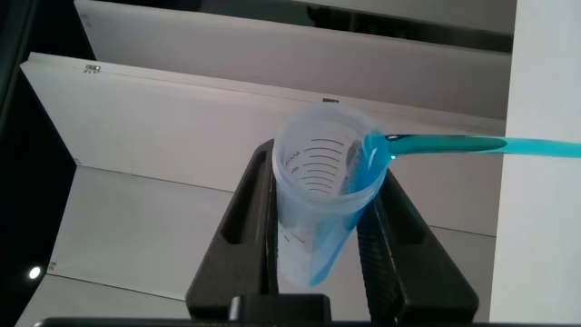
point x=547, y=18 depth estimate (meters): 0.282
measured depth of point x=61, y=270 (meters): 1.107
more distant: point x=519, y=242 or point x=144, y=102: point x=144, y=102
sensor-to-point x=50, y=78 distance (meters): 0.917
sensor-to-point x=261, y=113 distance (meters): 0.852
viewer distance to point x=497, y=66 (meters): 0.907
